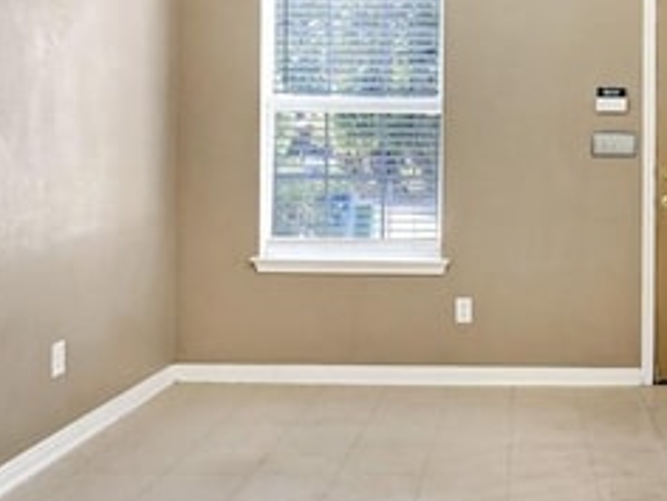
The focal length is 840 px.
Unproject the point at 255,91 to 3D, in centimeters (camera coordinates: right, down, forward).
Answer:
(-36, -81, 438)

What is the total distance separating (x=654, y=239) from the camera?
401 cm

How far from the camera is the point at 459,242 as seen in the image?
13.9ft

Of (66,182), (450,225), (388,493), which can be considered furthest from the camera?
(450,225)

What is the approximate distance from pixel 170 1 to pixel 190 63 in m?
0.32

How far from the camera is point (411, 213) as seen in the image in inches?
171

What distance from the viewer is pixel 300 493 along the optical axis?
311cm

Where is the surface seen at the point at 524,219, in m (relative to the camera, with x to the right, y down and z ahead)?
(0.96, -0.15, 4.16)

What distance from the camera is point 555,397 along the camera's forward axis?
4.03 meters

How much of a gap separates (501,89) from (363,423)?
170 cm

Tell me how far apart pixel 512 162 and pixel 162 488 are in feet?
6.88

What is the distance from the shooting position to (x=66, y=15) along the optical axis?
3.52 metres

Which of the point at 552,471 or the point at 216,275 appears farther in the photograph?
the point at 216,275

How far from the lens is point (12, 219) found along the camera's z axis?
3270mm

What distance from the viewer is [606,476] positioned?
9.97ft

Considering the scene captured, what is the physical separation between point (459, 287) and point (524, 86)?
106 cm

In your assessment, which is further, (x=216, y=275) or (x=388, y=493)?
(x=216, y=275)

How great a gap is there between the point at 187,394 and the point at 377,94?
1702mm

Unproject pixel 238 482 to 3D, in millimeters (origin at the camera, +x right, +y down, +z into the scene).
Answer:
(-297, 805, 3258)

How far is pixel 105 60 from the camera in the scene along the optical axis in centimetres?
383

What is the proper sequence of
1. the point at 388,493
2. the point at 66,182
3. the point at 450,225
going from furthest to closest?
the point at 450,225
the point at 66,182
the point at 388,493

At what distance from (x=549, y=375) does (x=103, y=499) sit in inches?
82.4

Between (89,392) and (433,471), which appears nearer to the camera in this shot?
(433,471)
